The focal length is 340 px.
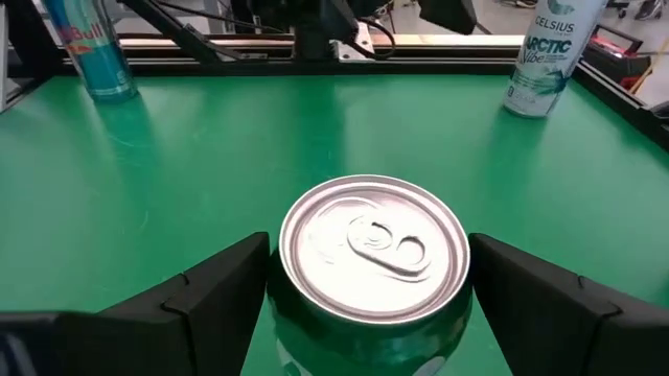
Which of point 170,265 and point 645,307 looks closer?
point 645,307

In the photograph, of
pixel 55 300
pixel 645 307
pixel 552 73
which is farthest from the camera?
pixel 552 73

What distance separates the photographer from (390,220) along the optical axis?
10.4cm

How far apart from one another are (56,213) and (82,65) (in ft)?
0.621

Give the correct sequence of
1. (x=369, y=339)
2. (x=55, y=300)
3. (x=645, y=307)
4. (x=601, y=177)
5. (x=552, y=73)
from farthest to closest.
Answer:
(x=552, y=73) → (x=601, y=177) → (x=55, y=300) → (x=369, y=339) → (x=645, y=307)

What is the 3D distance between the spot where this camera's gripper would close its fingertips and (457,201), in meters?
0.204

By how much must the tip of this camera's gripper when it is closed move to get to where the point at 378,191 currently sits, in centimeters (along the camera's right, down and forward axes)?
(0.3, -1.8, 0.4)

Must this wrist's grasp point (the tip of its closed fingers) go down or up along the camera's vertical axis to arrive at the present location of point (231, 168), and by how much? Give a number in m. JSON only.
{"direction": "up", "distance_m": 0.039}

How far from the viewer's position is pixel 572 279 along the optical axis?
74mm

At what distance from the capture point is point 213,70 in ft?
1.490

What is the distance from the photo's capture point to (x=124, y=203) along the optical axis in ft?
0.930

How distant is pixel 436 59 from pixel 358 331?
0.473 meters

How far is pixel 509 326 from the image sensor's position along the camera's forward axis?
0.084 metres

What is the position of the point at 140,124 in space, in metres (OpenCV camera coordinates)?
(-0.217, -0.072, 0.368)

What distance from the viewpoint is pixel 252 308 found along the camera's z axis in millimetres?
91

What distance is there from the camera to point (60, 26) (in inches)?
13.38

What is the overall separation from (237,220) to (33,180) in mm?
199

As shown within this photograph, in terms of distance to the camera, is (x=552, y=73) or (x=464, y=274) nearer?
(x=464, y=274)

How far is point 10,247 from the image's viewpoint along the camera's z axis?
0.249m

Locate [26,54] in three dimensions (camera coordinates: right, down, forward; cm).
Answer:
(-39.7, -17.3, 42.8)

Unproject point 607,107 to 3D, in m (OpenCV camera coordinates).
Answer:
(0.334, -0.103, 0.415)

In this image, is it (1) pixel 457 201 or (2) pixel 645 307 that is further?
(1) pixel 457 201

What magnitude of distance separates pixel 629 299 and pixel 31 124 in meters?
0.501

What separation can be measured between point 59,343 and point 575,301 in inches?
3.17

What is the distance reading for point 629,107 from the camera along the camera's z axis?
1.273 feet

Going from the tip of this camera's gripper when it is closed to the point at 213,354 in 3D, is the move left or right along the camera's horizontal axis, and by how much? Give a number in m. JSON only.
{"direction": "left", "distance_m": 0.036}

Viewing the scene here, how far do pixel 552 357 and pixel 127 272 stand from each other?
25.5 centimetres
